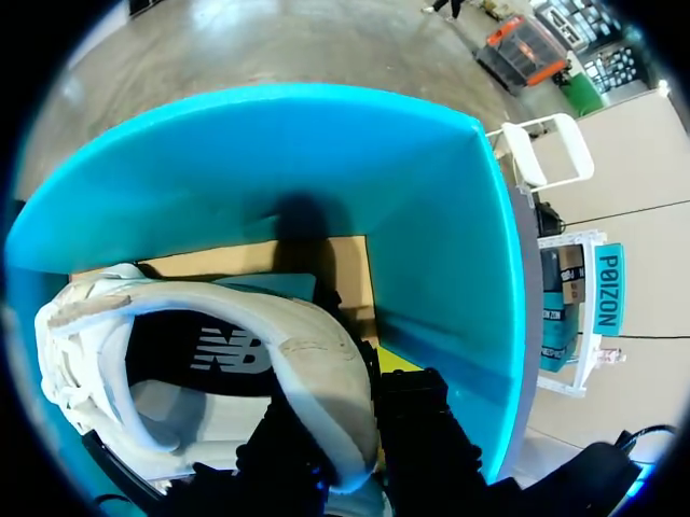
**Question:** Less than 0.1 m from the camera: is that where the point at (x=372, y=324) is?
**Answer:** Nope.

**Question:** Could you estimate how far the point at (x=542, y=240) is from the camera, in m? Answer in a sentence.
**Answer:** Looking through the camera, the point at (x=542, y=240) is about 0.879 m away.

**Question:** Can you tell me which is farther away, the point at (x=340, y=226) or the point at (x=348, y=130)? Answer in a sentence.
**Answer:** Of the pair the point at (x=340, y=226) and the point at (x=348, y=130), the one farther out is the point at (x=340, y=226).

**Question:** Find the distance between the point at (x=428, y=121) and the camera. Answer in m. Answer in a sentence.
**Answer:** Seen from the camera, the point at (x=428, y=121) lies at a depth of 0.062 m.

